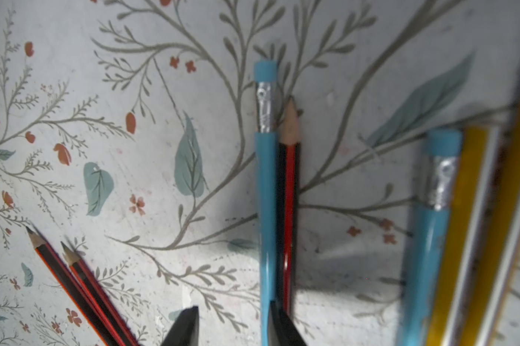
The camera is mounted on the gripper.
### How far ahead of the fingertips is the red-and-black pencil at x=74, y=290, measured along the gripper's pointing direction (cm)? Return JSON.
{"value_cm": 5.5}

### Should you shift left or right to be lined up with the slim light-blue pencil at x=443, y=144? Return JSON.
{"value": "right"}

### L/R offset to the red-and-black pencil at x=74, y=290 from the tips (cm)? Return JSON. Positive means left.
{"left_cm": 10.9}

